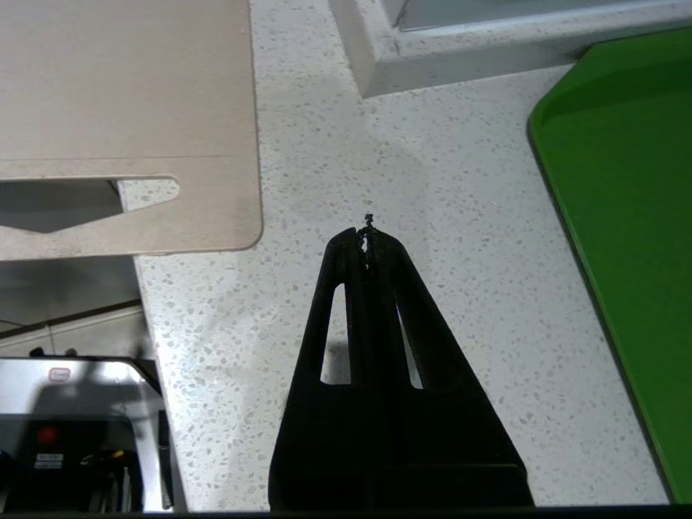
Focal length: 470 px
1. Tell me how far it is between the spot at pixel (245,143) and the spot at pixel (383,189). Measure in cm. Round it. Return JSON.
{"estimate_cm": 10}
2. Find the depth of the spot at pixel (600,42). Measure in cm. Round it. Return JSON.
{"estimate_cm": 35}
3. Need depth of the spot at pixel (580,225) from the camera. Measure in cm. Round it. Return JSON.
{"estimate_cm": 34}
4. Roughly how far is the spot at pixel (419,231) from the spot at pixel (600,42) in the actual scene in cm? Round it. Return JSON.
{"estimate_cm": 20}
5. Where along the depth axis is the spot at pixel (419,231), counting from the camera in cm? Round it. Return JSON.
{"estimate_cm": 31}
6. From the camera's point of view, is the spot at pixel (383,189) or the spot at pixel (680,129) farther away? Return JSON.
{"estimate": "spot at pixel (680,129)"}
